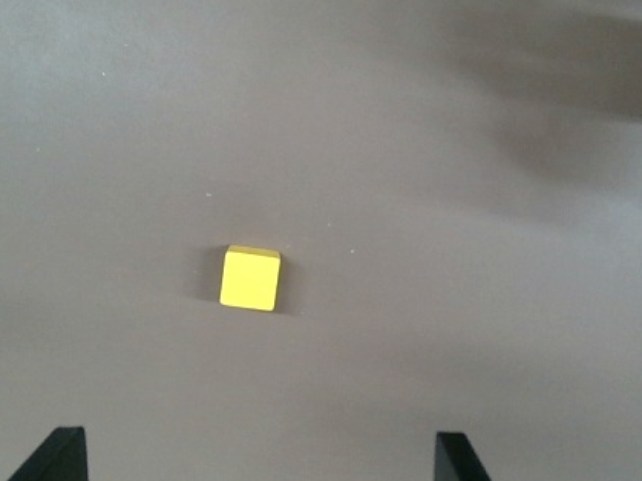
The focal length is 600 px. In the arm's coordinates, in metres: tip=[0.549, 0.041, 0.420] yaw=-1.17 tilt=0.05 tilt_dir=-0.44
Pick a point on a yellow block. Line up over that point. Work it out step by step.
Yellow block: at (248, 285)
Going straight down, the gripper lands at: (273, 263)
Offset right in the picture ≈ -0.023 m
Offset up in the picture ≈ -0.020 m
Picture right, in the arm's axes = (cos(yaw), sin(yaw)) = (cos(-1.17), sin(-1.17)) = (0.390, -0.921)
Picture up, in the arm's axes = (-sin(yaw), cos(yaw)) = (0.921, 0.390)
Move = offset right · picture right + offset up · picture up = -0.023 · (0.390, -0.921) + (-0.020) · (0.921, 0.390) = (-0.027, 0.013) m
Goal = tip + move = (0.549, 0.041) + (-0.027, 0.013) = (0.522, 0.054) m
Distance to move = √((-0.027)² + 0.013²) = 0.030 m
Lined up to begin with (within 0.02 m)? 0.030 ≥ 0.02, so no
